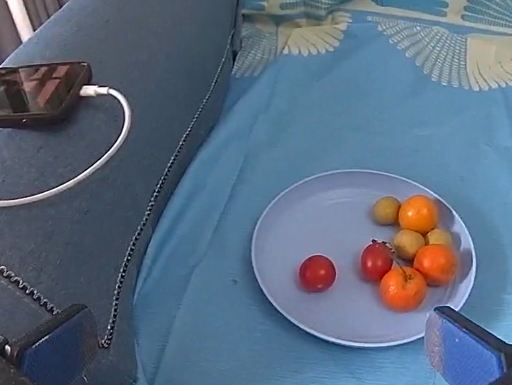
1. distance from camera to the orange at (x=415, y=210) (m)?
~0.444m.
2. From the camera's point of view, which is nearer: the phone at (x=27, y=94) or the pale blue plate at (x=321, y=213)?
The phone.
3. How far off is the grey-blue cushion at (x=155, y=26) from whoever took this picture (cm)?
~51.6cm.
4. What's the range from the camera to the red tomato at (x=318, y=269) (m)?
~0.414m.
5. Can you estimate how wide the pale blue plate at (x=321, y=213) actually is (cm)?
~19.7cm.
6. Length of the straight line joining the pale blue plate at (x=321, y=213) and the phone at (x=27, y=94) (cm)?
~28.7cm.
